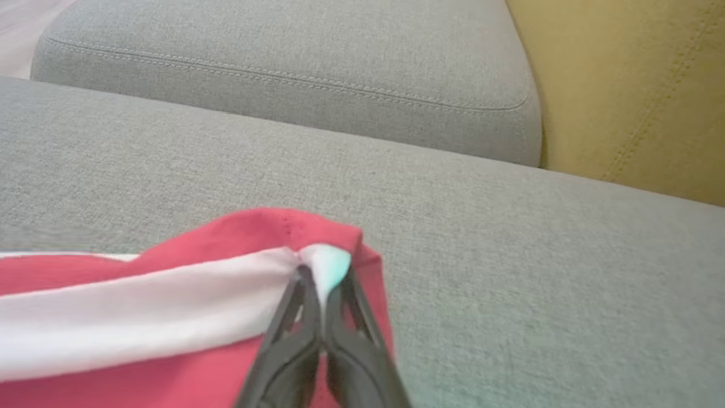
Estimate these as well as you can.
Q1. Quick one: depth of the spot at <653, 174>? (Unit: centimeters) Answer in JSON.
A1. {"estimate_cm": 39.7}

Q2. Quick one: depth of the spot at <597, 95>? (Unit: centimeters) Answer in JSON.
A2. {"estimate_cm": 43.7}

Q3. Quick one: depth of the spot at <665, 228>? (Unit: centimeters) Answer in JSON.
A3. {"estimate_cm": 24.2}

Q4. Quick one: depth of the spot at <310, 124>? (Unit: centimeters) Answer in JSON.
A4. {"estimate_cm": 43.1}

